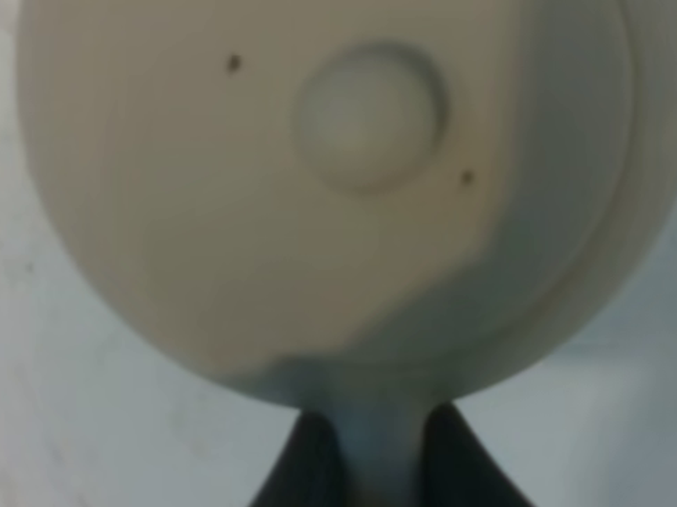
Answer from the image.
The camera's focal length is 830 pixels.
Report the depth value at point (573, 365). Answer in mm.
207 millimetres.

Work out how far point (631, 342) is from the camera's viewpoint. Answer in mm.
208 millimetres.

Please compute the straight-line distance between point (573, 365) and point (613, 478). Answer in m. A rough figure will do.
0.04 metres.

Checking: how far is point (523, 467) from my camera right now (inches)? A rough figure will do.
8 inches.

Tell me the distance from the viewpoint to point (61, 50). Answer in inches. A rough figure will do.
6 inches.

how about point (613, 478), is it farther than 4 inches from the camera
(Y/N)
Y.

